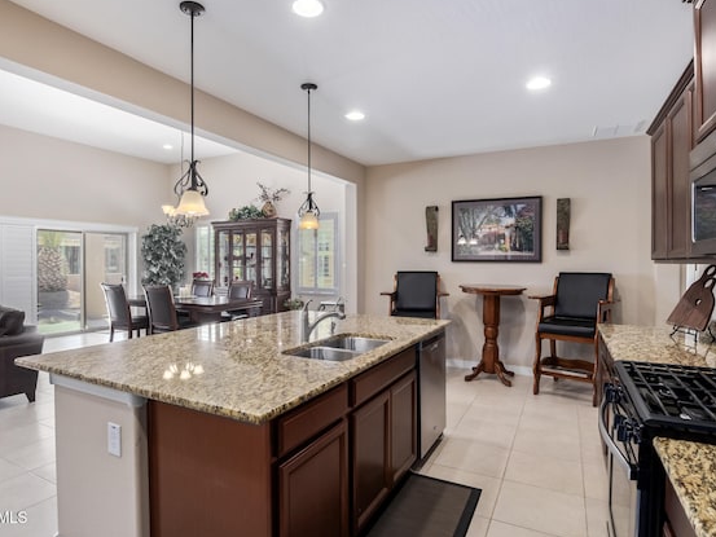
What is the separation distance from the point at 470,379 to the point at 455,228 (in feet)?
5.83

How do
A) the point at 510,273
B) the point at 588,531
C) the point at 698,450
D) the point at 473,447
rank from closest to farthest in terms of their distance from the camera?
the point at 698,450 < the point at 588,531 < the point at 473,447 < the point at 510,273

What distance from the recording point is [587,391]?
4.27m

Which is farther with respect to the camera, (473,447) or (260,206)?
(260,206)

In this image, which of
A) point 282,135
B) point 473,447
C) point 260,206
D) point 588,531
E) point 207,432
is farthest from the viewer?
point 260,206

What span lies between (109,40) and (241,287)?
12.4 feet

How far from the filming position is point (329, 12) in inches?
84.4

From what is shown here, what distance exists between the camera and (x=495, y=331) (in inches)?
180

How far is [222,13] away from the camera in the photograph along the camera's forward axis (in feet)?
7.05

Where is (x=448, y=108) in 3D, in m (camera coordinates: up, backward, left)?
(1.34, -3.53, -0.75)

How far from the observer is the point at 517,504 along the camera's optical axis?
231cm

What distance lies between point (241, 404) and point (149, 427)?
20.5 inches

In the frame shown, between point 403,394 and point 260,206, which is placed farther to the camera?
point 260,206

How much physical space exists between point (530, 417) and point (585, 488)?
1.10 meters

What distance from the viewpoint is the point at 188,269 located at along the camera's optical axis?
313 inches

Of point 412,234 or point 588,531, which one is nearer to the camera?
point 588,531

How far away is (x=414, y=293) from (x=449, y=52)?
299cm

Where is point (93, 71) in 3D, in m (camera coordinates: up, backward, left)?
(1.13, -2.39, 1.52)

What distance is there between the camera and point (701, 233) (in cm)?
163

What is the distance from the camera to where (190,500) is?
1.49 m

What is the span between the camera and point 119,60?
254cm

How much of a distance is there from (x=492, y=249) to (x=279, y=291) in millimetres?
3168

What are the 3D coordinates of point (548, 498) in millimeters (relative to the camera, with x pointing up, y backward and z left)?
(-1270, -2360, -1048)
